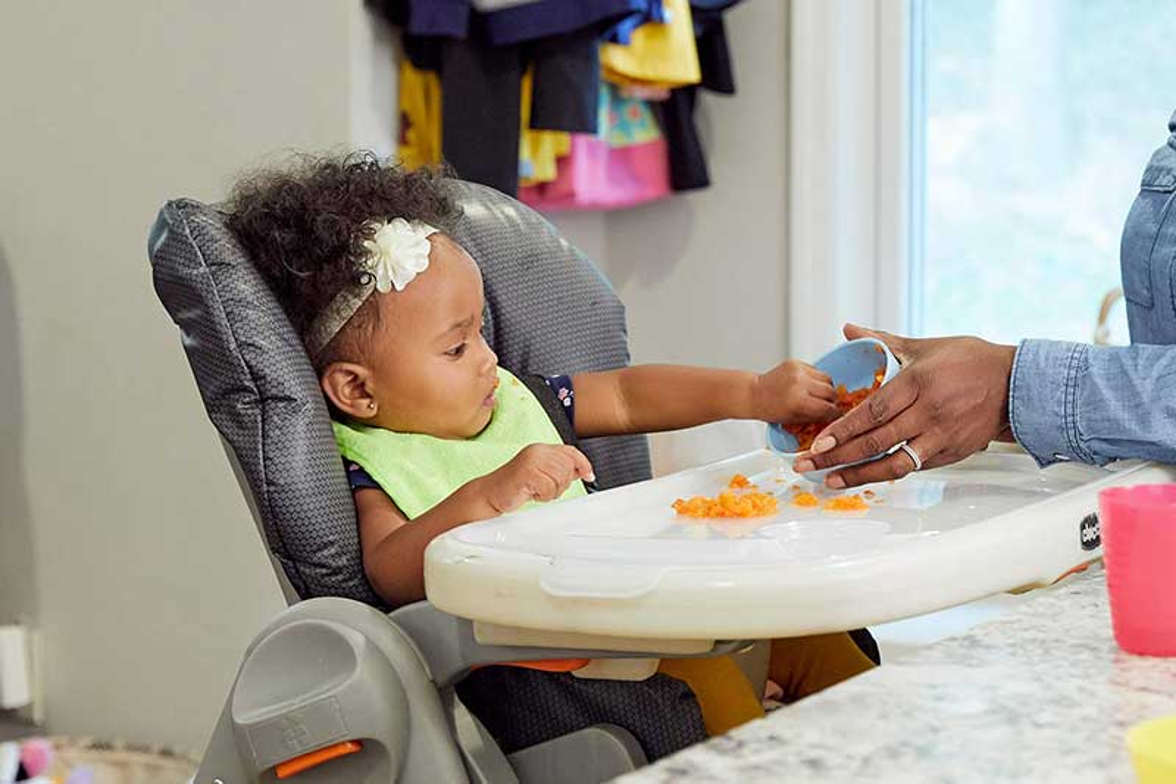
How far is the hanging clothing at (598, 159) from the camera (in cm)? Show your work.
Endpoints: (520, 187), (671, 187)
Actual span ~ 26.9 cm
Span in the image = 671 - 520 = 151 px
Focal length ~ 1480 px
Depth = focal length * actual span / span in the image = 1480 * 26.9 / 151 = 263.7 cm
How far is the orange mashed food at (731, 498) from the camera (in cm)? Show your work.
Endpoints: (673, 503), (777, 503)
Actual span ~ 8.2 cm
Span in the image = 777 - 673 = 104 px
Depth = focal length * actual span / span in the image = 1480 * 8.2 / 104 = 116.7 cm
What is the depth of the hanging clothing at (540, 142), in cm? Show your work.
Endpoints: (530, 72), (527, 187)
Actual span ~ 19.1 cm
Span in the image = sqrt((530 - 527)**2 + (187 - 72)**2) = 115 px
Depth = focal length * actual span / span in the image = 1480 * 19.1 / 115 = 245.8 cm
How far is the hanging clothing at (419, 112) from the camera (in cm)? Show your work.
Endpoints: (410, 62), (410, 166)
Actual span ~ 17.1 cm
Span in the image = 166 - 62 = 104 px
Depth = focal length * actual span / span in the image = 1480 * 17.1 / 104 = 243.3 cm
